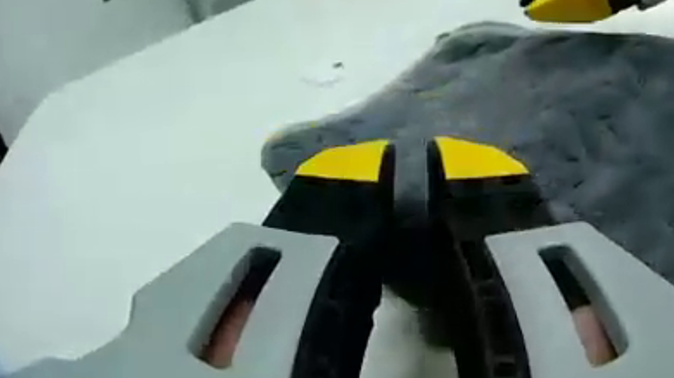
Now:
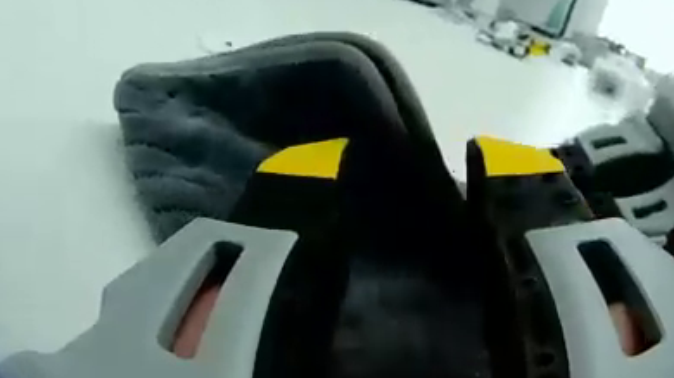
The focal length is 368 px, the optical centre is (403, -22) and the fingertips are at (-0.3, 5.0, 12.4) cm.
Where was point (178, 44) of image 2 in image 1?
[293, 92]
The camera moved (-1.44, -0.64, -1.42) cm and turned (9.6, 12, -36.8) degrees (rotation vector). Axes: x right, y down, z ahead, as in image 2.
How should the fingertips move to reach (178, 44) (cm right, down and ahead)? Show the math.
Same point in image 1: (293, 92)
Lens distortion: too large to triangulate
Estimated depth ≈ 26.1 cm
Right of the camera ≈ -18.7 cm
Down from the camera ≈ 5.5 cm
From the fingertips = (right, down, depth) − fingertips = (-18.7, 5.5, 26.1) − (-0.3, 5.0, 12.4) = (-18.4, 0.5, 13.7) cm
If I closed now, would that point be between the fingertips? no
